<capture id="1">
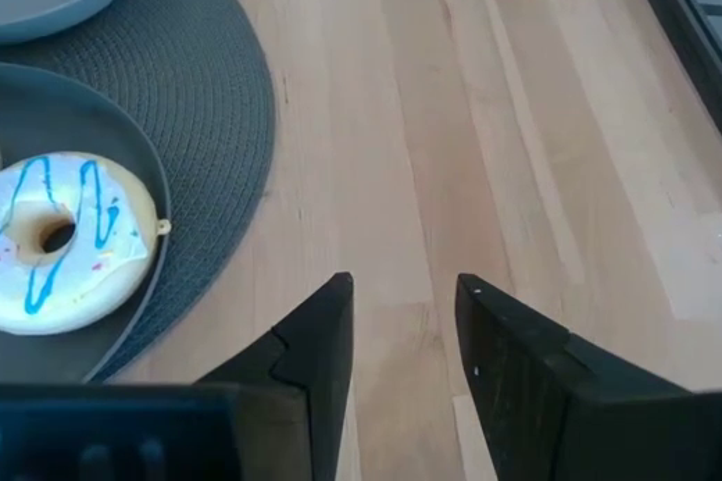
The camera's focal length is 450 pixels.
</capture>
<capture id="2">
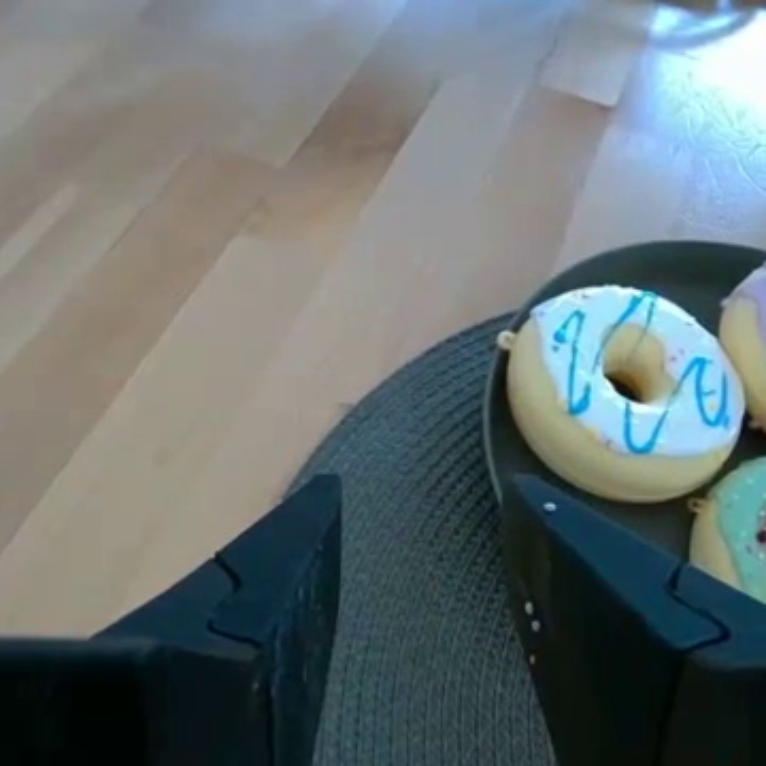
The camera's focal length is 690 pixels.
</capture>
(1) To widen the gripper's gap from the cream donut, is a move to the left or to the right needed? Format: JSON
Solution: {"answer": "left"}
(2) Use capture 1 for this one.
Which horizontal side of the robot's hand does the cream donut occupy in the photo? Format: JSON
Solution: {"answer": "left"}
